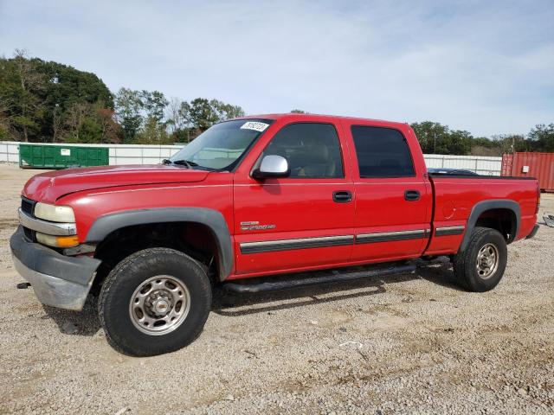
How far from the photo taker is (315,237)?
152 inches

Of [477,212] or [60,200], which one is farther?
[477,212]

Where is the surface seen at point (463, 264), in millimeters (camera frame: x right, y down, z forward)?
(2146, 652, 4977)

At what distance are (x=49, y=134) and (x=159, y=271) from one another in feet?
245

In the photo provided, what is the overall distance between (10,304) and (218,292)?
2.02 meters

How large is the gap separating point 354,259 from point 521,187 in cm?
264

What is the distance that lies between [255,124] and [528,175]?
25922 mm

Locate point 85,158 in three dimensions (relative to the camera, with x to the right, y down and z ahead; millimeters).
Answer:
(-14944, -3812, 33719)

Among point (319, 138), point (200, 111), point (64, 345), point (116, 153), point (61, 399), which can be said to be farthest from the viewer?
point (200, 111)

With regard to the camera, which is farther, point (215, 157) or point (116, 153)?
point (116, 153)

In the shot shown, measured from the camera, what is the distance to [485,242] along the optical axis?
16.6 feet

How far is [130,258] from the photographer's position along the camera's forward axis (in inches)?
125

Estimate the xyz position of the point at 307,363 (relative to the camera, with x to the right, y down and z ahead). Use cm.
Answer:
(23, 118, 327)

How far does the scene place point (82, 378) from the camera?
296cm

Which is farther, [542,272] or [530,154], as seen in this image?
[530,154]

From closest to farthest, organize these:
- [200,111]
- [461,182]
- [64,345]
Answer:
[64,345]
[461,182]
[200,111]

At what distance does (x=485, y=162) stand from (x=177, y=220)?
34.7 meters

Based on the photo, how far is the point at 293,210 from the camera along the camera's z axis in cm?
371

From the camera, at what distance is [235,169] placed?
3.55 metres

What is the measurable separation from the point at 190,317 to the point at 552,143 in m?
67.8

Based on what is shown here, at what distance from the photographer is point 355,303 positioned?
4.63 meters

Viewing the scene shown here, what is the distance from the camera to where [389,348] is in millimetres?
3570

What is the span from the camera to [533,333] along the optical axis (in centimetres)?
398
